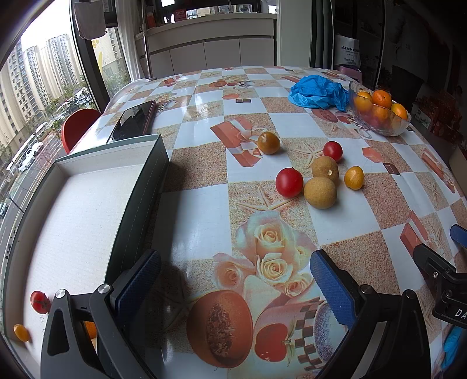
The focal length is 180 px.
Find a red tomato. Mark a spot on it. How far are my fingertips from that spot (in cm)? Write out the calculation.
Where the fingertips would meet: at (235, 245), depth: about 13.1 cm
Red tomato: at (289, 180), depth: about 13.4 cm
Ahead = object depth - fingertip depth = 13.4 - 13.1 = 0.3 cm
Right of the fingertips: about 4.2 cm
Down from the fingertips: about -4.9 cm
Straight-line distance = sqrt(ahead^2 + right^2 + down^2) = sqrt(0.3^2 + 4.2^2 + (-4.9)^2) = 6.5 cm
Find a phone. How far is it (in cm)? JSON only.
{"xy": [135, 123], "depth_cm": 24.5}
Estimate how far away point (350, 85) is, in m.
0.22
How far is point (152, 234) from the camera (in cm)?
13.2
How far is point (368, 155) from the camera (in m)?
0.18
